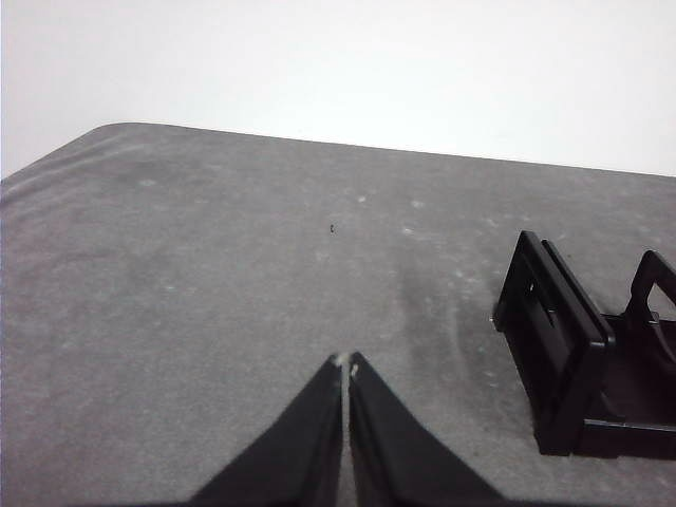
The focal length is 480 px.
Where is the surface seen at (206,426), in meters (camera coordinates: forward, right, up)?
(0.261, -0.075, -0.093)

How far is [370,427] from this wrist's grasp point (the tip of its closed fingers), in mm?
37

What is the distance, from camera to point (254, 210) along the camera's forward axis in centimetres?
49.8

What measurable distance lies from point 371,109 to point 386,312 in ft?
1.334

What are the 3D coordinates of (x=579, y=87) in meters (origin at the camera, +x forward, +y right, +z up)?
(0.657, 0.317, 0.227)

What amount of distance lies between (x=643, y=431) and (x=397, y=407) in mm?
232

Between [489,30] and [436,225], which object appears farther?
[489,30]

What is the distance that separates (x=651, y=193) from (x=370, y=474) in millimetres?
702

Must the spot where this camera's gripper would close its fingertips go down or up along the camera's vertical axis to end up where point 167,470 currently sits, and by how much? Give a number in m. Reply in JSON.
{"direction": "down", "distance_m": 0.076}

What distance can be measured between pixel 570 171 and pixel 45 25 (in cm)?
75.9

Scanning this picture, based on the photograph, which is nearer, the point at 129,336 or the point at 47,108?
the point at 129,336

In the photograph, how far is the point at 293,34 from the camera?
2.102ft

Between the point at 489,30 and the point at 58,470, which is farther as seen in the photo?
the point at 489,30

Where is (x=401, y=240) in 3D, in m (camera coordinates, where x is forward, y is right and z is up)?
(0.470, 0.055, 0.013)

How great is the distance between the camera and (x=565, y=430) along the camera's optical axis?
10.05 inches

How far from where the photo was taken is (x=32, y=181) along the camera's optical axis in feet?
1.677

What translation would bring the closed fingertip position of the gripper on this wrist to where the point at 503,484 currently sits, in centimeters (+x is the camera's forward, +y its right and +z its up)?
(12.3, 7.9, -8.8)

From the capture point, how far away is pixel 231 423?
0.263m

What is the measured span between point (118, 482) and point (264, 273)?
196 mm

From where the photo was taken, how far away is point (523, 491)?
243mm

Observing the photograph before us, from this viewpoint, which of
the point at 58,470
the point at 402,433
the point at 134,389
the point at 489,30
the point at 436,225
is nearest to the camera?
the point at 402,433

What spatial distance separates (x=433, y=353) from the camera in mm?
329

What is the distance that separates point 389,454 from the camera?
3.04 inches

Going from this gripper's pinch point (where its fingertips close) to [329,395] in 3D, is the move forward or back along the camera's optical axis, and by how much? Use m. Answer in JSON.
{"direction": "back", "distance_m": 0.025}

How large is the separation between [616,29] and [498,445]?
592 millimetres

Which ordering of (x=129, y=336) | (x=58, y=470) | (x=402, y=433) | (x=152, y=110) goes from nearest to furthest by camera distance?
(x=402, y=433) → (x=58, y=470) → (x=129, y=336) → (x=152, y=110)

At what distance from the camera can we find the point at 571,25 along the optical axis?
621mm
